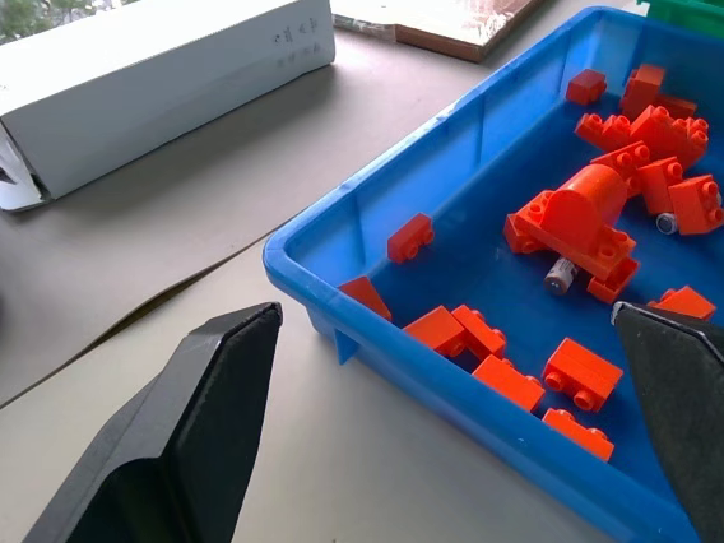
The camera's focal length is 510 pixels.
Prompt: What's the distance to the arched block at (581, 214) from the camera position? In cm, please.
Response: Depth: 24.7 cm.

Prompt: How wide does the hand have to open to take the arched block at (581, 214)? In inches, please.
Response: The arched block at (581, 214): about 1.7 in.

